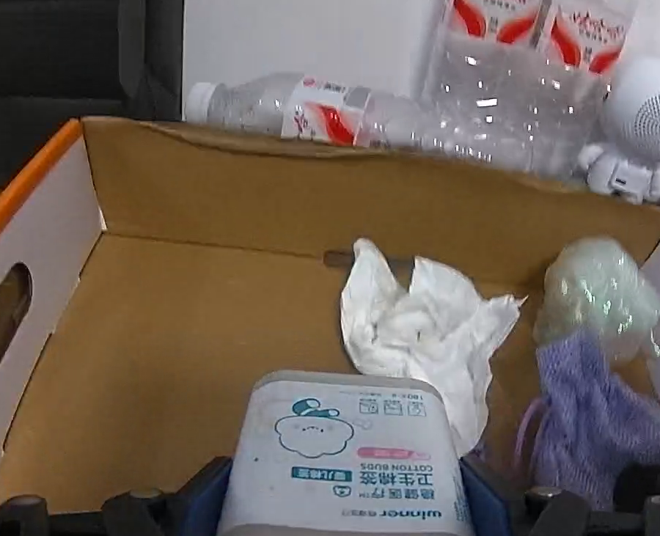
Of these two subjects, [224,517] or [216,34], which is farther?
[216,34]

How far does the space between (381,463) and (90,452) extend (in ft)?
0.413

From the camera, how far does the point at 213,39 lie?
1.247 feet

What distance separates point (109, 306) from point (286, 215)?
9.8 centimetres

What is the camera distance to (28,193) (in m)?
0.202

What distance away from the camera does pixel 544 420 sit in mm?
191

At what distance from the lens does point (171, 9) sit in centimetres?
33.7

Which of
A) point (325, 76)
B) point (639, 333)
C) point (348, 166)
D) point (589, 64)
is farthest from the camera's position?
point (325, 76)

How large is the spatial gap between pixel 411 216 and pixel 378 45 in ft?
0.574

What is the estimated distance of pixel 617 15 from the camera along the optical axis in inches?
11.62

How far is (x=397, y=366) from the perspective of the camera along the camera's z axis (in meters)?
0.217

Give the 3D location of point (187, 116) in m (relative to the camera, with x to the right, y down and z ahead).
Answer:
(-0.095, -0.103, 0.351)

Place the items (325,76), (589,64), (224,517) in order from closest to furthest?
(224,517) < (589,64) < (325,76)

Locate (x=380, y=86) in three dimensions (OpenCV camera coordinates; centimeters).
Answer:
(3.7, -13.8, 39.9)

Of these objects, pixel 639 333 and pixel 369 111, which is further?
pixel 369 111

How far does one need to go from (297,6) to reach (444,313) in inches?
10.26

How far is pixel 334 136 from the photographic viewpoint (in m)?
0.316

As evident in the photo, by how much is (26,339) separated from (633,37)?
1.442 feet

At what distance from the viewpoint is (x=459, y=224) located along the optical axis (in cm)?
27.3

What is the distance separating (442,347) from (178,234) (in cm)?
15.0

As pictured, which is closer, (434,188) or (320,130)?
(434,188)

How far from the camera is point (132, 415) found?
203 mm

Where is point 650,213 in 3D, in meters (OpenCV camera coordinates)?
(0.172, -0.034, 0.261)
